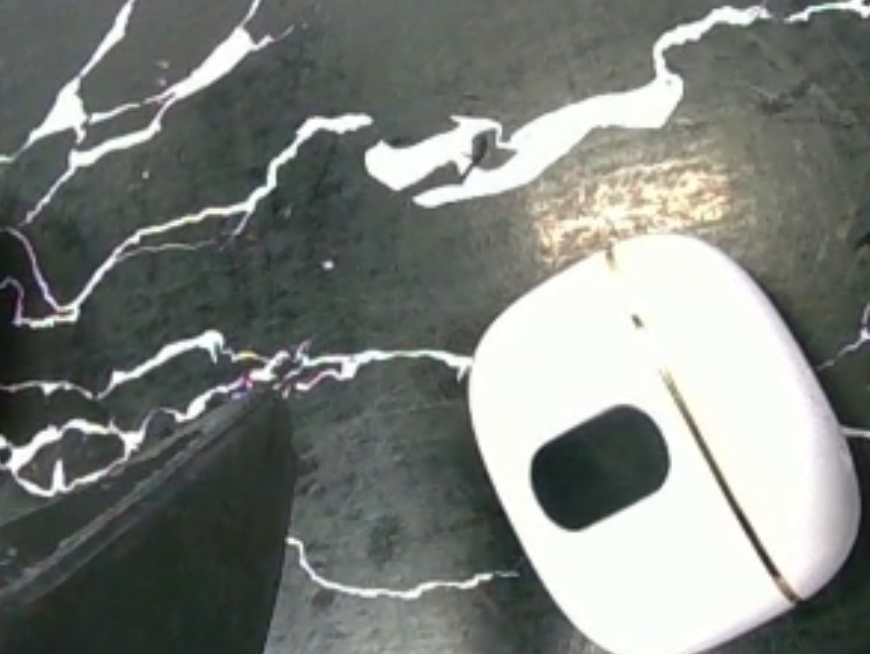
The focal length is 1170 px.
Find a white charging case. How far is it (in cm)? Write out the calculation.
Position in the image: (660, 438)
Edge pixels: (573, 269), (752, 628)
Span in pixels = sqrt((752 - 573)^2 + (628 - 269)^2) = 401 px
Real span ≈ 5.2 cm
Distance from the camera = focal length * real span / span in pixels = 1170 * 5.2 / 401 = 15.2 cm
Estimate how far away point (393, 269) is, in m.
0.186
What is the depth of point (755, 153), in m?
0.173
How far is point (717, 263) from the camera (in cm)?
15.5
